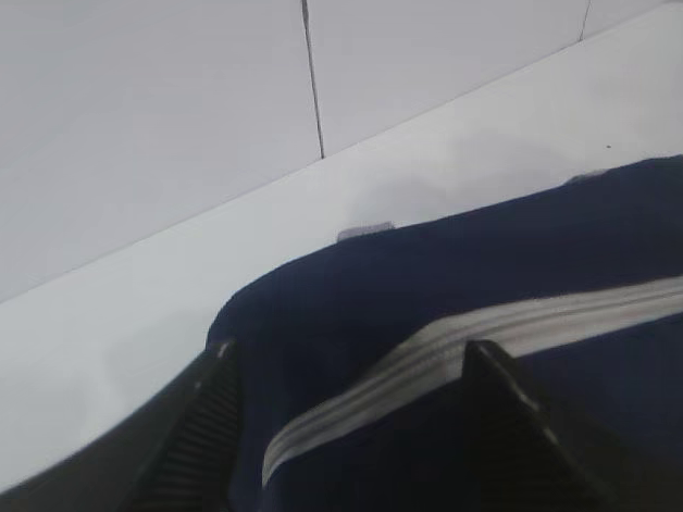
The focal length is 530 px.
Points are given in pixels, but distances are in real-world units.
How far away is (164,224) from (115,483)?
465 millimetres

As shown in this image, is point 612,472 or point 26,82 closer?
point 612,472

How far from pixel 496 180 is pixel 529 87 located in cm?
16.4

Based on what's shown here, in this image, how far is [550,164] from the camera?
1.665 feet

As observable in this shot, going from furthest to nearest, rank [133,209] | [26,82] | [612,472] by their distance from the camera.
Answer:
1. [133,209]
2. [26,82]
3. [612,472]

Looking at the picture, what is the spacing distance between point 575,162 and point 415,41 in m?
0.20

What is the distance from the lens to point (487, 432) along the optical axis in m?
0.10

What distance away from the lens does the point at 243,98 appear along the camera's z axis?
46.4cm

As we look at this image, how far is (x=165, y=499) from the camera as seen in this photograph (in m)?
0.07

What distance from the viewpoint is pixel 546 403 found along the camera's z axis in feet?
0.29

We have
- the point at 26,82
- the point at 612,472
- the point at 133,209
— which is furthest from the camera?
the point at 133,209

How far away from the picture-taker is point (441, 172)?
0.52 m

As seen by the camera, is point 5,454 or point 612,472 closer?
point 612,472

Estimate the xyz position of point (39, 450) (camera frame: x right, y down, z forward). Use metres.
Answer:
(-0.204, 0.131, 0.369)

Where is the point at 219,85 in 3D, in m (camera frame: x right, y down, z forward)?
(-0.102, -0.143, 0.444)

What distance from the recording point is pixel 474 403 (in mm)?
109

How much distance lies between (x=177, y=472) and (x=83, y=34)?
37.2 cm

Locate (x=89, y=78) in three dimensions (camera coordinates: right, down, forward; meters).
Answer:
(-0.182, -0.129, 0.387)

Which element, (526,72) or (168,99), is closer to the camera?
(168,99)

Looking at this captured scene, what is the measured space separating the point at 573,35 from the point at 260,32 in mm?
426

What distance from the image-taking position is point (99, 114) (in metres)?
0.41

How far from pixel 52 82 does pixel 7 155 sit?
66 mm

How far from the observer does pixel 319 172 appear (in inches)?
20.93
